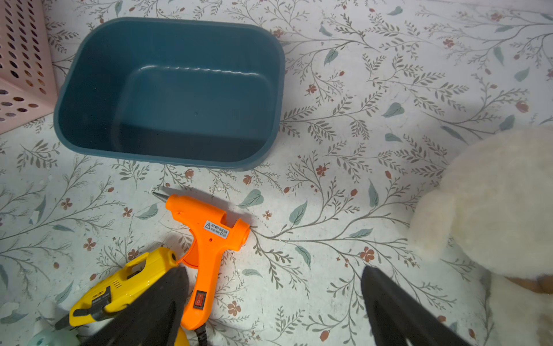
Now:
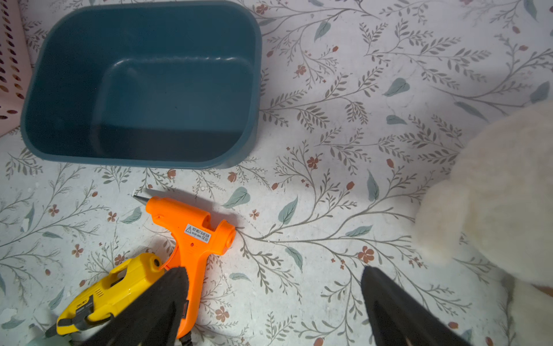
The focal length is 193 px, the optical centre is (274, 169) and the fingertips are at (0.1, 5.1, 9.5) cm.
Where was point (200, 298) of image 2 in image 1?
[214, 292]
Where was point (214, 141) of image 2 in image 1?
[234, 146]
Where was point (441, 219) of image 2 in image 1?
[433, 221]
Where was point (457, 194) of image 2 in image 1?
[446, 201]
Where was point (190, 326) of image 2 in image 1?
[206, 318]
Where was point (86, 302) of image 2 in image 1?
[102, 293]
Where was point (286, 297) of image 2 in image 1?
[295, 292]
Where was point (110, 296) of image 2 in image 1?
[129, 287]
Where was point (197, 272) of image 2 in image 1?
[214, 267]
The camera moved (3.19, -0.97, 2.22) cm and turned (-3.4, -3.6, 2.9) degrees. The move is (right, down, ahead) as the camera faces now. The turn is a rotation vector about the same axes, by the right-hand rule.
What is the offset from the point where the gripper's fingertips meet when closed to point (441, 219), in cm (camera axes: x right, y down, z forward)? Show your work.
Match in image 1: (433, 221)
Lens distortion: small
Without the rotation = (433, 221) rotated by (3.4, 3.6, -2.9) degrees = (454, 203)
Shift in y = 203 - 219 = -16 px
Pixels from centre = 203 - 169 = 34 px
Depth = (focal length · move down - pixels from centre · move ahead) / shift = (193 · (-0.97) - 34 · 2.22) / (-16) = (-187.21 - 75.48) / (-16) = -262.69 / (-16) = 16.4 cm
Right of the camera ≈ 14.2 cm
Down from the camera ≈ 4.0 cm
Offset = (right, down, depth) - fingertips = (14.2, 4.0, 16.4) - (0.1, 5.1, 9.5) = (14.1, -1.1, 6.9) cm
Between the fingers? no
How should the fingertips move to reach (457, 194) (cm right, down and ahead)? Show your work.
Match in image 1: (446, 201)
Lens distortion: small, but non-square pixels can throw off triangulation
Depth by eye ≈ 15.1 cm
Right of the camera = (x - centre x) · depth / focal length = (457 - 274) · 15.1 / 193 = 14.3 cm
Down from the camera = (y - centre y) · depth / focal length = (194 - 169) · 15.1 / 193 = 2.0 cm
Offset = (right, down, depth) - fingertips = (14.3, 2.0, 15.1) - (0.1, 5.1, 9.5) = (14.2, -3.1, 5.6) cm
Between the fingers? no
